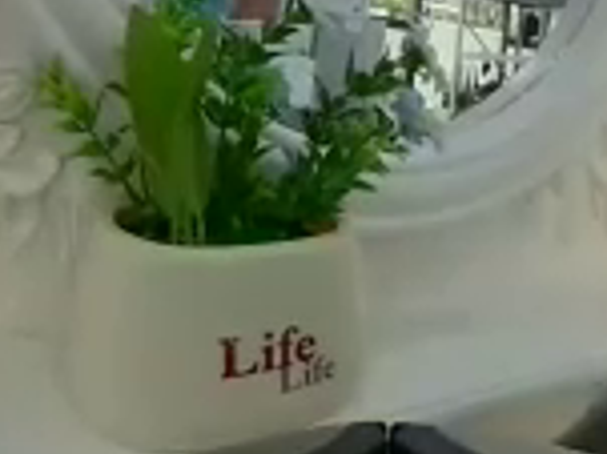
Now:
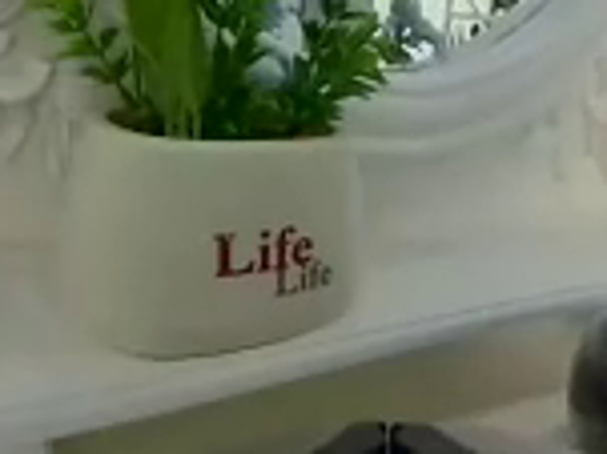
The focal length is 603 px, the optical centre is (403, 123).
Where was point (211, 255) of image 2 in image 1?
[216, 358]
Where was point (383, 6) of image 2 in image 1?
[385, 103]
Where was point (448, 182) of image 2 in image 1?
[453, 254]
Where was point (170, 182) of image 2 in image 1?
[175, 289]
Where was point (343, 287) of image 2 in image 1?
[347, 375]
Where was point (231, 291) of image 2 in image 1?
[236, 390]
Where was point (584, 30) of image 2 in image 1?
[588, 95]
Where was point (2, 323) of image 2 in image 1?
[18, 416]
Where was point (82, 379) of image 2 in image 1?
out of view
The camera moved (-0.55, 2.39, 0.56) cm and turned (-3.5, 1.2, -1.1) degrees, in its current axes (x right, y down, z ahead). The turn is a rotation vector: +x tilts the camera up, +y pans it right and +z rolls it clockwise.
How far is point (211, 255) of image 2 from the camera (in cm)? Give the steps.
Same point in image 1: (216, 358)
Lens distortion: too large to triangulate
Estimated depth ~ 19.9 cm
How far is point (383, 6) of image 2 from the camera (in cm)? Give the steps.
Same point in image 1: (385, 103)
Lens distortion: small
Corrected for the turn = (385, 103) rotated by (3.5, -1.2, 1.1) degrees = (373, 66)
Parallax in y = 66 - 6 = 60 px
Pixels from centre = 66 - 123 = -57 px
Depth = (focal length * move down - pixels from centre * move ahead) / parallax = (603 * 2.39 - (-57) * 0.56) / 60 = (1441.17 - (-31.92)) / 60 = 1473.09 / 60 = 24.6 cm
